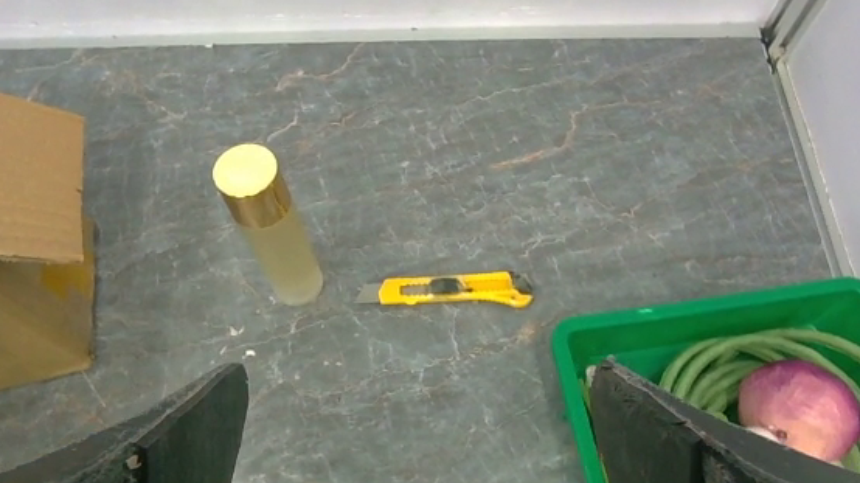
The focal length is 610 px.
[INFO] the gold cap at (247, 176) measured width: 0.038 meters
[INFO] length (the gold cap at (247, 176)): 0.053 meters
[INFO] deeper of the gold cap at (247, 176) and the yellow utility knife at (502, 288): the yellow utility knife
